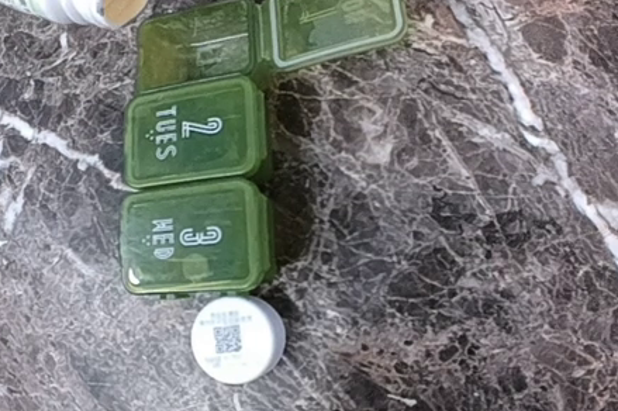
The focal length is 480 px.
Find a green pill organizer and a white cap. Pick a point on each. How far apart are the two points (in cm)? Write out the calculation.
Green pill organizer: at (197, 238), depth: about 12.2 cm
White cap: at (238, 337), depth: about 13.3 cm
Gap across the image: about 2.9 cm
Depth gap = 13.3 - 12.2 = 1.1 cm
Straight-line distance = sqrt(gap across the image^2 + depth gap^2) = sqrt(2.9^2 + 1.1^2) = 3.1 cm
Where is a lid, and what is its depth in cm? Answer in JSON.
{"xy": [200, 130], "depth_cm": 12.6}
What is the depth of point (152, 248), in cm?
12.5
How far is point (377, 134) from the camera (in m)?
0.140
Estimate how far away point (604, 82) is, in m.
0.125
